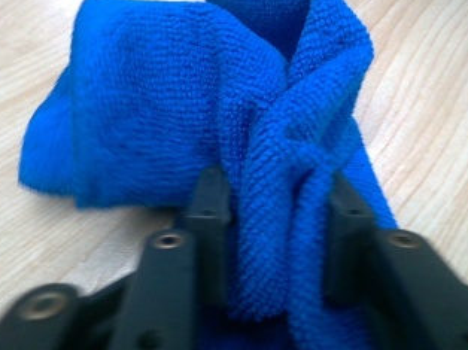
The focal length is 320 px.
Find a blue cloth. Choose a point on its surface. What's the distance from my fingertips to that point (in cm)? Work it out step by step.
Where the fingertips would meet: at (261, 192), depth ≈ 11.4 cm
Blue cloth: at (201, 85), depth ≈ 9.0 cm
Ahead = object depth - fingertip depth = 9.0 - 11.4 = -2.4 cm
Right of the fingertips ≈ -1.9 cm
Down from the fingertips ≈ -3.1 cm
Distance = sqrt(ahead^2 + right^2 + down^2) = sqrt((-2.4)^2 + (-1.9)^2 + (-3.1)^2) = 4.4 cm
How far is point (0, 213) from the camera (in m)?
0.12
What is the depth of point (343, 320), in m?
0.08
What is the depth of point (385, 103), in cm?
14.1
